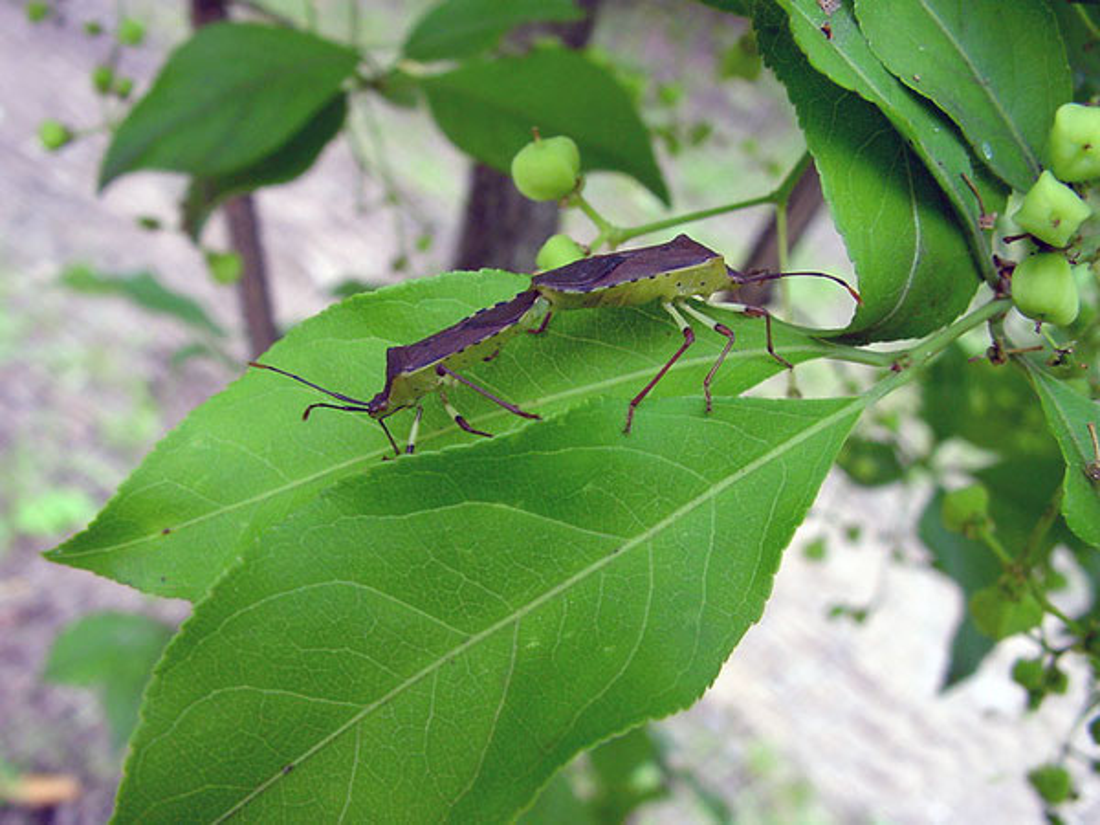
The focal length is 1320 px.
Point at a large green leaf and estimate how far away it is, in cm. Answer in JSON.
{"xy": [347, 354], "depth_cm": 10.1}
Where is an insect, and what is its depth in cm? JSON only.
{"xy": [664, 286], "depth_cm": 10.2}
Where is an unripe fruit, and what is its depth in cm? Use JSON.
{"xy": [1051, 211], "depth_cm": 9.6}
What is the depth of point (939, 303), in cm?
10.1
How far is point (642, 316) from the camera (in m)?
0.102
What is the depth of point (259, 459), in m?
0.097
